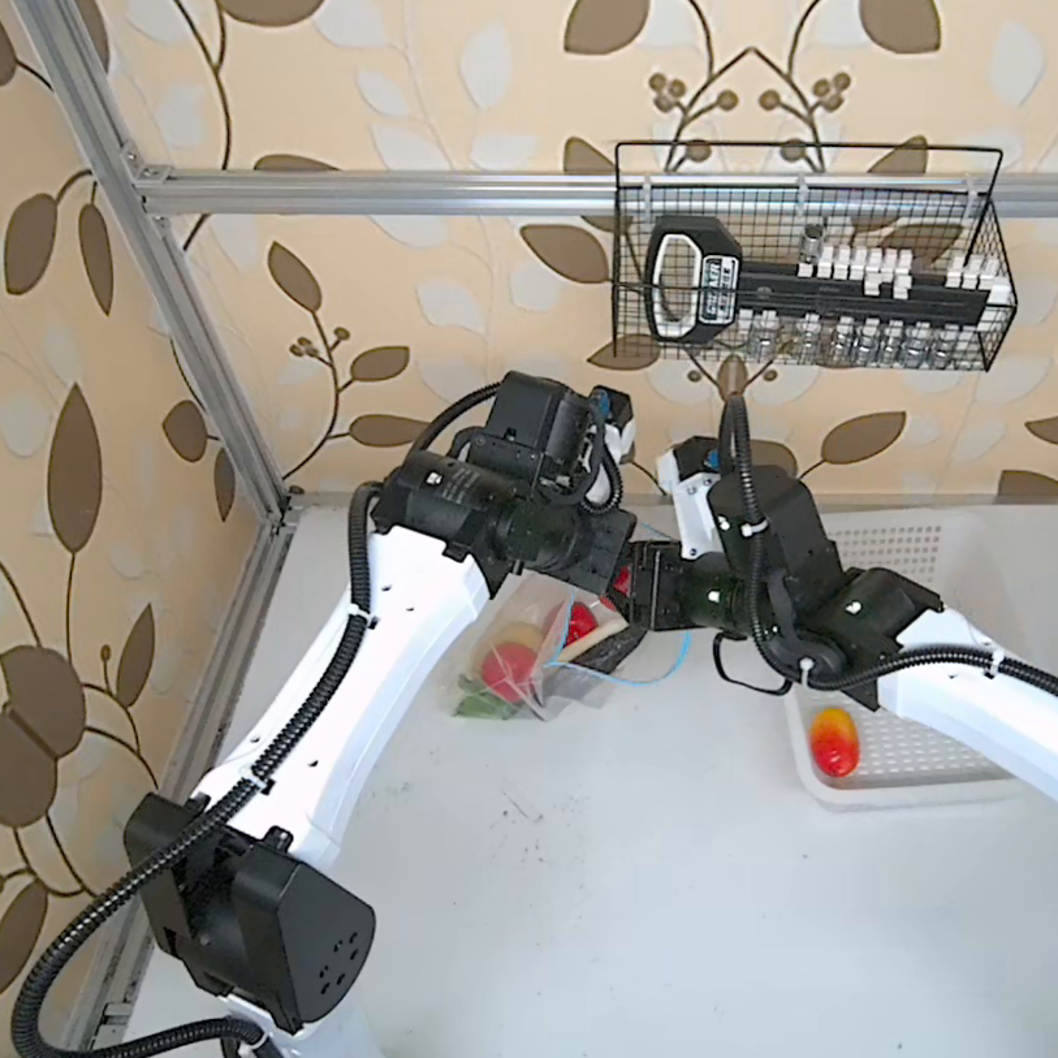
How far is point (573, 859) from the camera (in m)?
0.926
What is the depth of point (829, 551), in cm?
64.1
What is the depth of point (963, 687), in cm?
55.6
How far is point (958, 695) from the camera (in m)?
0.558
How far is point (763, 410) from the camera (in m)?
1.152
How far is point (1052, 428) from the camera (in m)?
1.173
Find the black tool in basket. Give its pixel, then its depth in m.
(837, 306), 0.844 m
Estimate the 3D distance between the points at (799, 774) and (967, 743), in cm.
32.8
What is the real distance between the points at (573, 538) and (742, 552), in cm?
12.3
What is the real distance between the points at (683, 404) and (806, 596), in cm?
56.3
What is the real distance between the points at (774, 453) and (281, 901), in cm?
89.9
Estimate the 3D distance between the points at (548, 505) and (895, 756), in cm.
52.9
